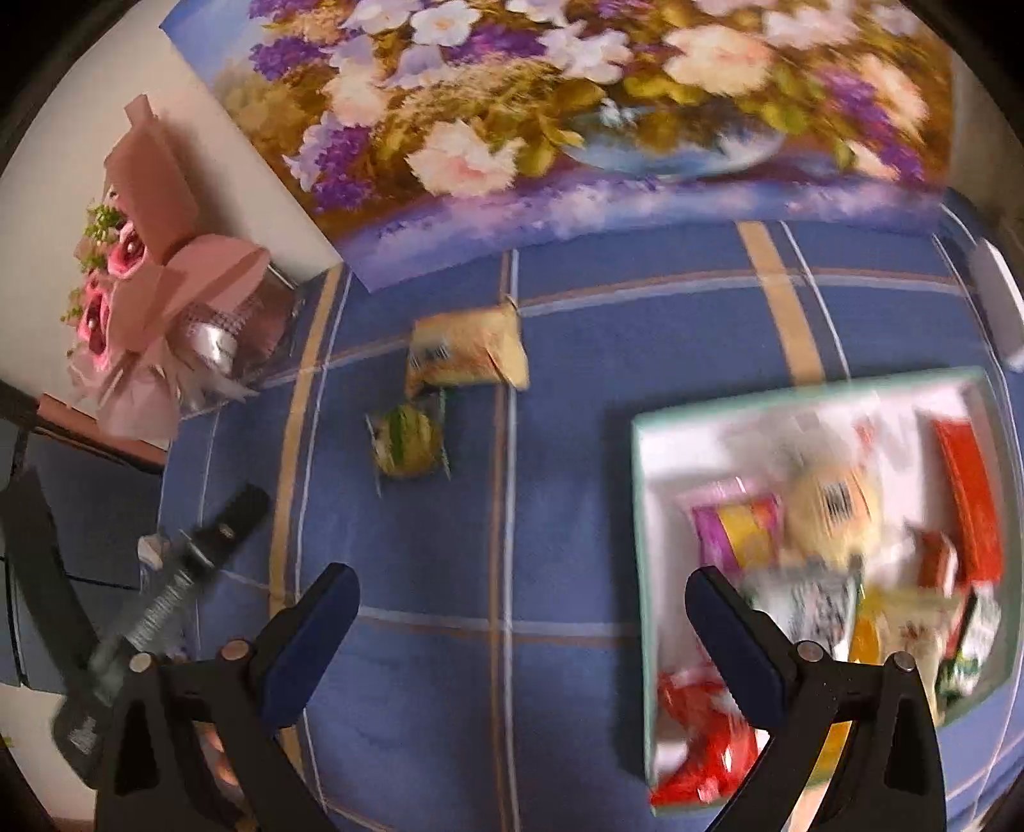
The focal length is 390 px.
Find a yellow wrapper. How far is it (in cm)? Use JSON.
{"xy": [453, 347], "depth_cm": 25.4}
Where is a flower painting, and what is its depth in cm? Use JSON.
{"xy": [435, 134], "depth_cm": 21.0}
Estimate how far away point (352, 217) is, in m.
0.28
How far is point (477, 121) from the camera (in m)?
0.20
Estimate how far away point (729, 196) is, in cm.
22.6
